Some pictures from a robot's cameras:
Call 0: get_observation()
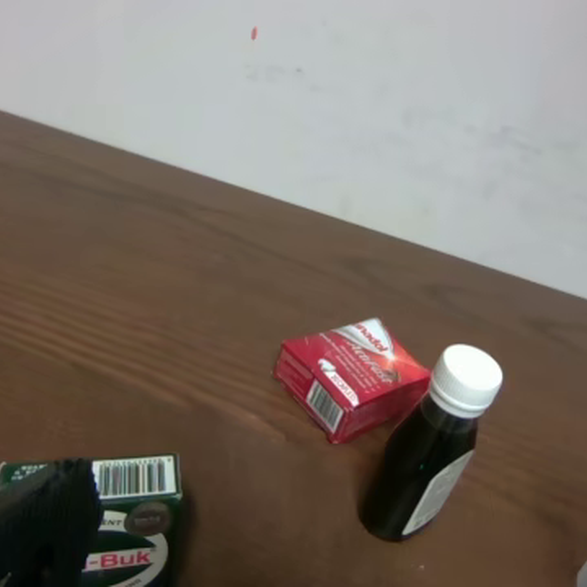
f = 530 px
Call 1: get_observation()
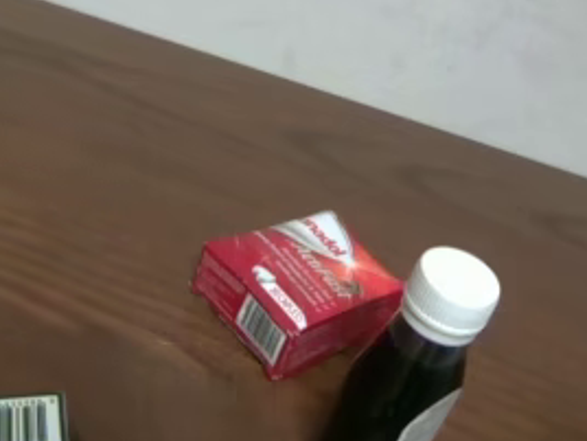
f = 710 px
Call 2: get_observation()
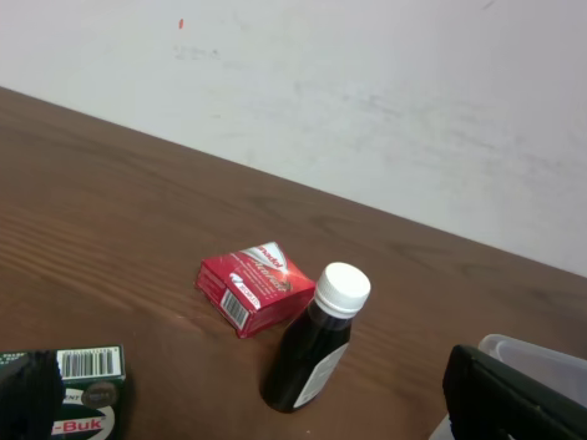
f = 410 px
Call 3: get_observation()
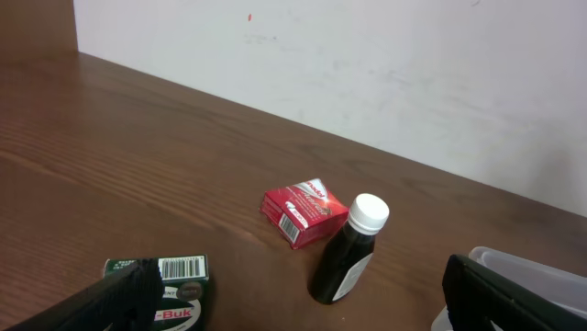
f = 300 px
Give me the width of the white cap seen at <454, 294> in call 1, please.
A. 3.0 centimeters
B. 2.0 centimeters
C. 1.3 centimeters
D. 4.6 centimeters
A
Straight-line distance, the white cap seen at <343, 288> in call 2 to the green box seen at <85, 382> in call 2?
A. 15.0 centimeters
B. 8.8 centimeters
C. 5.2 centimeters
A
